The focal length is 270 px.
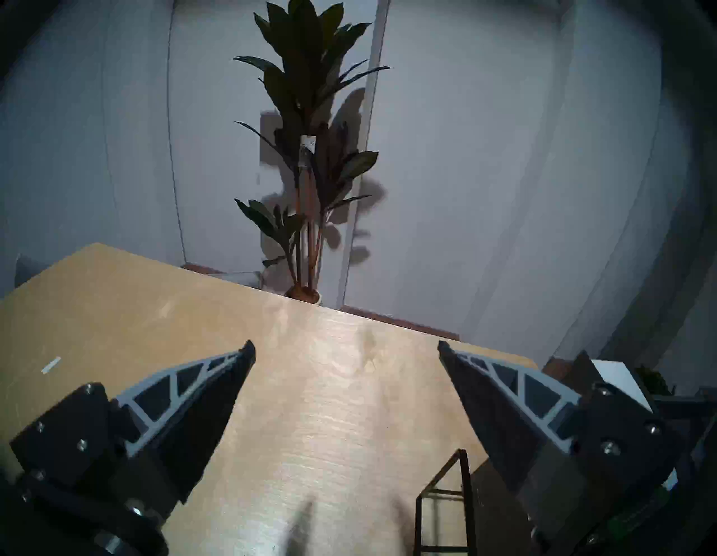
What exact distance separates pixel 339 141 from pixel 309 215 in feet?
1.159

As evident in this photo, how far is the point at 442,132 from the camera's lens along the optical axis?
1252 mm

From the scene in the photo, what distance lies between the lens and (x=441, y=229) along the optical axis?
147.0 cm

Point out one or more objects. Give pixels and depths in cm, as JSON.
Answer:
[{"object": "rack", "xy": [446, 504], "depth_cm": 28.9}]

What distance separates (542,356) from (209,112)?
2.407 meters

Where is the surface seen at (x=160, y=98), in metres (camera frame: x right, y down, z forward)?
(-1.175, -1.084, 1.409)

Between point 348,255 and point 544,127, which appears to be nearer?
point 544,127

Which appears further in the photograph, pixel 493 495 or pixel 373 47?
pixel 373 47

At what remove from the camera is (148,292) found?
0.551 meters

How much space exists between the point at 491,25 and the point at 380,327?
140.1 centimetres

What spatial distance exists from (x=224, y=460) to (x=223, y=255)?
1.843 meters

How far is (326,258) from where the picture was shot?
1.508 m

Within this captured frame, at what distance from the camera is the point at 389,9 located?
1040 millimetres

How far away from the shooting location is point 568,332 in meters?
1.536

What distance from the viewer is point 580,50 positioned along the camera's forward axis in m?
0.777

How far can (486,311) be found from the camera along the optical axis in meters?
1.412

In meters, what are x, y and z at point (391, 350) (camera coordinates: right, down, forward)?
(0.073, 0.138, 0.505)

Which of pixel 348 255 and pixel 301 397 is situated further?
pixel 348 255
